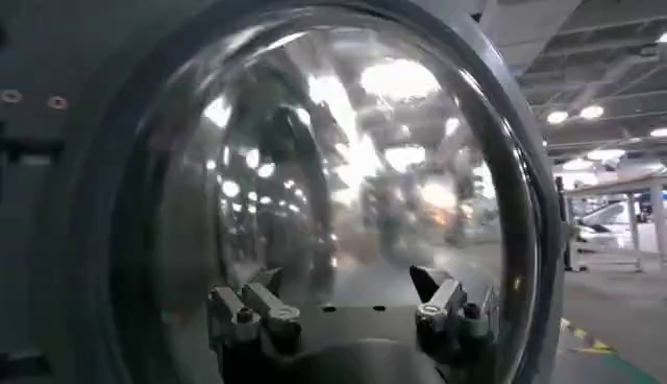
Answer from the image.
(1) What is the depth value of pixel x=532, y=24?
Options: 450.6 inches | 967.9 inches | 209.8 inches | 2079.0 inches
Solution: 209.8 inches
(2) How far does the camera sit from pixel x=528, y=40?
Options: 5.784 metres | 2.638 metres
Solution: 5.784 metres
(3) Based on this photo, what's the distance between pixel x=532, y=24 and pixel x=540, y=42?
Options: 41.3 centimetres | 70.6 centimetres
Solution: 70.6 centimetres
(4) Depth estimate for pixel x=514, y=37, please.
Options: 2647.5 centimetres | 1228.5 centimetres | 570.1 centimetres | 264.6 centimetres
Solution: 570.1 centimetres
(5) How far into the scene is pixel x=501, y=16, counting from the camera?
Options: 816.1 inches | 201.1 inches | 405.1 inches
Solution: 201.1 inches
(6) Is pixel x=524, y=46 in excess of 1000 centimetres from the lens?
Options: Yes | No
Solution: No
